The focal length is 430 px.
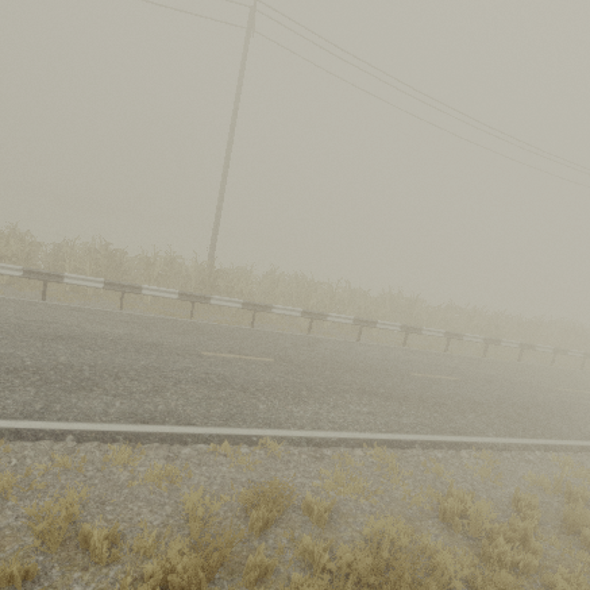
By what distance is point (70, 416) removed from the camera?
6840 mm

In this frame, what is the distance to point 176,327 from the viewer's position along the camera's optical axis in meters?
12.6

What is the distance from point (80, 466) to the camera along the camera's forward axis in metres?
5.78

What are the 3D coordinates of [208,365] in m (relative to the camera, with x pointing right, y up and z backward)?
(-1.88, -1.61, -9.86)

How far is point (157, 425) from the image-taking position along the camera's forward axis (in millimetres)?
6997

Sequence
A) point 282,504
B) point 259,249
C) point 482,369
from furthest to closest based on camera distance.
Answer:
point 259,249
point 482,369
point 282,504

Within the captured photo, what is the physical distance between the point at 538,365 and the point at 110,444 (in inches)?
694

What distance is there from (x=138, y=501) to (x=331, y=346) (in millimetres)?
9040

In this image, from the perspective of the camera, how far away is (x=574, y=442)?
9.44 metres

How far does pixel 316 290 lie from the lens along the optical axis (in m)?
18.6

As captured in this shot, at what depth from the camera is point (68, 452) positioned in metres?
6.15

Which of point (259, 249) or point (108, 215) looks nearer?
point (108, 215)

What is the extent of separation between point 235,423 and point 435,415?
15.3 feet

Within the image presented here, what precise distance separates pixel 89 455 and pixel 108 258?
1079 cm

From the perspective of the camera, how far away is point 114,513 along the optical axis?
5.12 metres

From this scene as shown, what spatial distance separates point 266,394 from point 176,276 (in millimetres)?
9523

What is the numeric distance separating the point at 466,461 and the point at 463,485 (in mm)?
996

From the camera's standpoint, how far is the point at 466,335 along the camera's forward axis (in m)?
16.9

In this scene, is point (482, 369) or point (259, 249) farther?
point (259, 249)

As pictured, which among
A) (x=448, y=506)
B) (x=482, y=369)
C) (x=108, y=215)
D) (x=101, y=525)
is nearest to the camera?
(x=101, y=525)

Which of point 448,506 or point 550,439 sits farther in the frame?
point 550,439

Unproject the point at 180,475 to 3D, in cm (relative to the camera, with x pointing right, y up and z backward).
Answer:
(-156, -253, -604)
